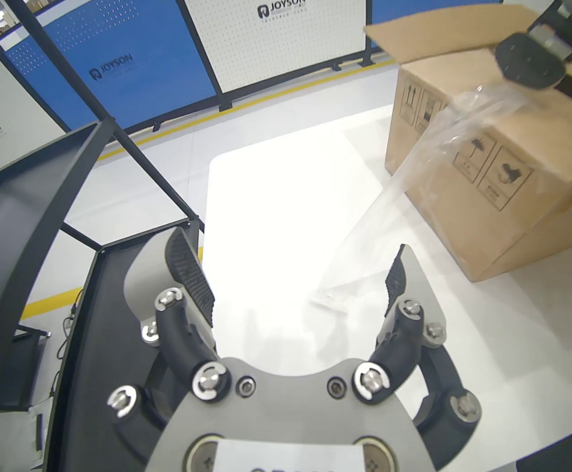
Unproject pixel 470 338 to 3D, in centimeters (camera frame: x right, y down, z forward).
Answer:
(19.8, 11.0, 21.5)

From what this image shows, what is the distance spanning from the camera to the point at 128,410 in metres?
0.062

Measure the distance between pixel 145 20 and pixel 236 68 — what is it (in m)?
0.763

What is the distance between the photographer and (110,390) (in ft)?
1.567

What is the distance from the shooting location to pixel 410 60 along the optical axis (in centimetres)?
24.8

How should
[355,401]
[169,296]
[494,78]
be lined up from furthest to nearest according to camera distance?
1. [494,78]
2. [169,296]
3. [355,401]

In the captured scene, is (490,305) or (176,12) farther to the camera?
(176,12)

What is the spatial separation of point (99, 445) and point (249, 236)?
56.7 cm

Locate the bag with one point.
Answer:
(403, 177)

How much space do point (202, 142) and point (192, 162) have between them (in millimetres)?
288

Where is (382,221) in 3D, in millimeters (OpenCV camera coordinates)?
(145, -22, 322)

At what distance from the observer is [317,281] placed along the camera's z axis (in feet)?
0.964

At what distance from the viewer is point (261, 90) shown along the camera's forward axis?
7.208 ft

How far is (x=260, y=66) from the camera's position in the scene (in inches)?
78.23

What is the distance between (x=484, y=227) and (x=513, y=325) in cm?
11.7

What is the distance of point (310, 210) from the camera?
0.367m

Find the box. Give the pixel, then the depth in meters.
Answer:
[471,177], 0.200 meters

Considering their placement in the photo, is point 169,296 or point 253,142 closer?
point 169,296

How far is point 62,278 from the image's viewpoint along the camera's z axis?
4.213 ft
